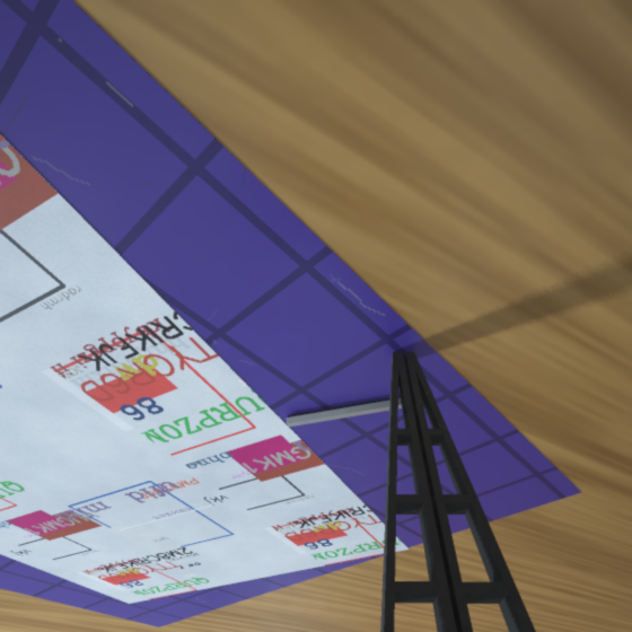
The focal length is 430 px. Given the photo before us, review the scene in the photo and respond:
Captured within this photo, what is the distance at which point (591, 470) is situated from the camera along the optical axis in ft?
0.604

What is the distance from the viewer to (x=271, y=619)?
1.084 ft

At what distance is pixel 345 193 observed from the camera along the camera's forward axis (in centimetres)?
10.2

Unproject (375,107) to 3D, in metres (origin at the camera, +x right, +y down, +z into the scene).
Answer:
(0.012, -0.043, 0.089)

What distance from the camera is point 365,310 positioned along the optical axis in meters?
0.125

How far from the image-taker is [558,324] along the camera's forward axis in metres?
0.129

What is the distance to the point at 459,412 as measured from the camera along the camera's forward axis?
157 millimetres

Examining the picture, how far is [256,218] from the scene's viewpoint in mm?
106

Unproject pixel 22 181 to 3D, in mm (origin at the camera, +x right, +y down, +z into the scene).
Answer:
(-68, -31, 99)

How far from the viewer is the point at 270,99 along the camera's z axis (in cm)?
8.8

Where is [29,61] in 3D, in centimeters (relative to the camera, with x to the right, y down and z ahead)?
(-5.6, -5.0, 8.4)

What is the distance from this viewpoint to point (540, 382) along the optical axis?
5.76 inches
